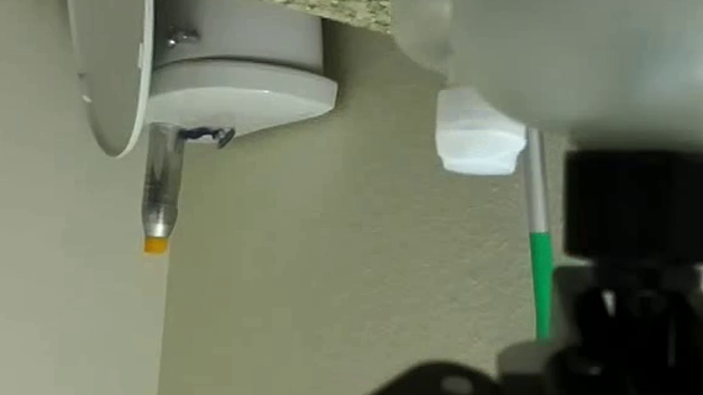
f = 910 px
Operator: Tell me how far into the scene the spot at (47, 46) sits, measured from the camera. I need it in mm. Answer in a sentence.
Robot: The camera sees the spot at (47, 46) at a depth of 1644 mm.
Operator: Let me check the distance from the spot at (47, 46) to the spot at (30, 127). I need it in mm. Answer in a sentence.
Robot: Between the spot at (47, 46) and the spot at (30, 127), the distance is 145 mm.
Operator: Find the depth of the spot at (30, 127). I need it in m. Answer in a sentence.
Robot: The spot at (30, 127) appears at a camera distance of 1.621 m.
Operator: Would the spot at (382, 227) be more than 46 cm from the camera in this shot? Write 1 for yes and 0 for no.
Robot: 1
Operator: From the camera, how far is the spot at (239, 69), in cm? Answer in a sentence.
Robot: The camera sees the spot at (239, 69) at a depth of 118.6 cm.
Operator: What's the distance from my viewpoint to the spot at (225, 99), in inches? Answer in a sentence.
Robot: The z-distance from the camera to the spot at (225, 99) is 48.9 in.
